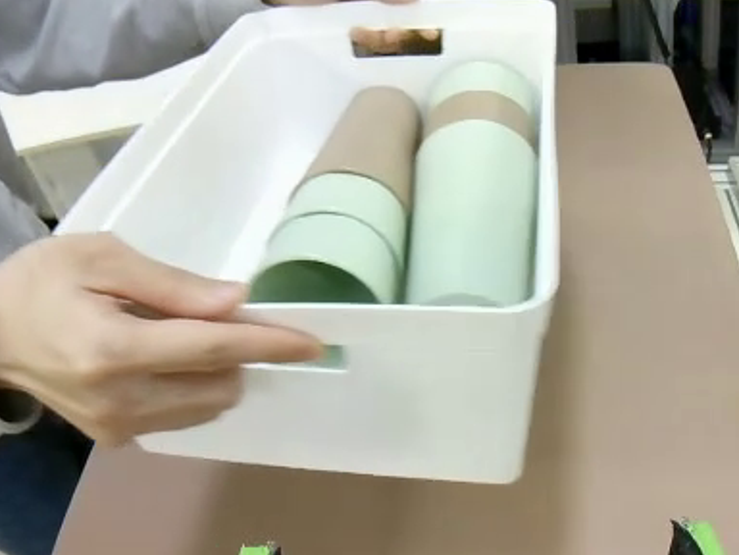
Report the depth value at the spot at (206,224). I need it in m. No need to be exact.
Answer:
approx. 0.48 m
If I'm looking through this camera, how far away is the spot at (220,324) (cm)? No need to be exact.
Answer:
approx. 29 cm
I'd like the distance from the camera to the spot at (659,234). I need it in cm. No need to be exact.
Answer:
approx. 67 cm
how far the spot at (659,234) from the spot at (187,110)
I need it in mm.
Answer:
approx. 469 mm
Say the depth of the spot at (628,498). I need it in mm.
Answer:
approx. 469 mm
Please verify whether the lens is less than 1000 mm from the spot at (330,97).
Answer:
yes
